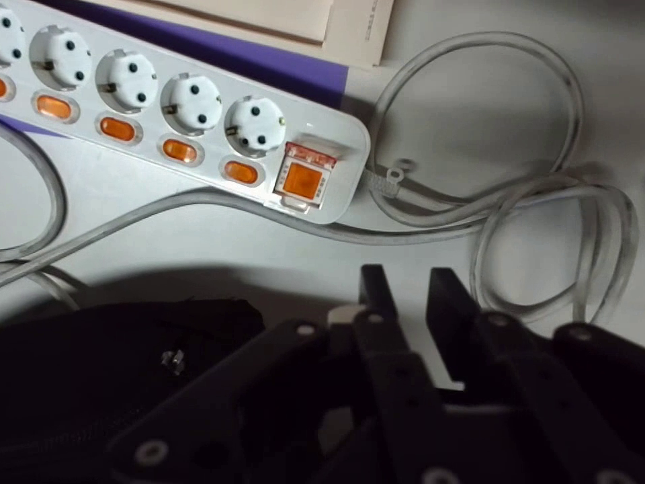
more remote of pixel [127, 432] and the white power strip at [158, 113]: The white power strip at [158, 113].
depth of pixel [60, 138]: 0.355 meters.
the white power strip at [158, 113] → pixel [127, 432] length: 0.259 meters.
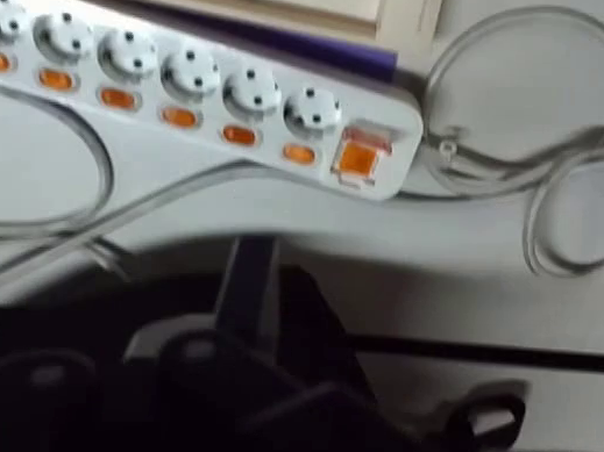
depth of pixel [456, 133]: 0.604 meters.
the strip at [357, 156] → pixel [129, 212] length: 0.182 meters.
